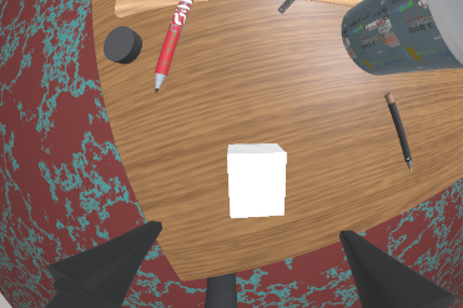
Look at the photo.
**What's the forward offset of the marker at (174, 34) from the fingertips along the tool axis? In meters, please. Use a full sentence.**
Along the tool axis, the marker at (174, 34) sits beyond the tool tip by 0.068 m.

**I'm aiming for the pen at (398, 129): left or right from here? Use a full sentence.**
To reach the pen at (398, 129), the hand has to go right.

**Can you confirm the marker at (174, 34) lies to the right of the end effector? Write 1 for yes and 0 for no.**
0

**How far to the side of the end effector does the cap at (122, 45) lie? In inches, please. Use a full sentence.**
Lining my fingers up with the cap at (122, 45) takes a sideways move of 4.1 in left.

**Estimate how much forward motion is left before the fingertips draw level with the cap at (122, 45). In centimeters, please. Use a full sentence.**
The forward offset of the cap at (122, 45) from the gripper's fingertips along the gripper's pointing direction is 5.4 cm.

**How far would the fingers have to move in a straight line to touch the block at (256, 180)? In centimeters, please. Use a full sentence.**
From the end effector fingertips to the block at (256, 180) it is 5.0 cm.

